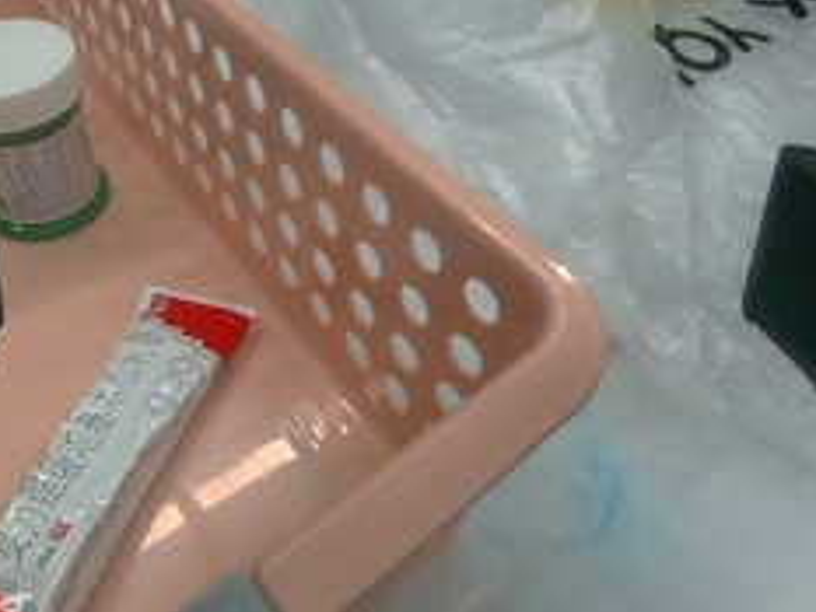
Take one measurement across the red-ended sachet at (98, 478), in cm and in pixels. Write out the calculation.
Real span ≈ 2.4 cm
Opposite edges: (50, 447), (138, 504)
Apparent span = √((138 − 50)² + (504 − 447)²) = 105 px
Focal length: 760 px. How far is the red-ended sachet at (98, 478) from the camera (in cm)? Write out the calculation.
Distance = focal length × real span / apparent span = 760 × 2.4 / 105 = 17.4 cm
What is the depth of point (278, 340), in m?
0.21
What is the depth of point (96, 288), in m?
0.22
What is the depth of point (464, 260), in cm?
13.5
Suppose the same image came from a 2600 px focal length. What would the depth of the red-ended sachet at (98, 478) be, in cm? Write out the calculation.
Distance = focal length × real span / apparent span = 2600 × 2.4 / 105 = 59.4 cm
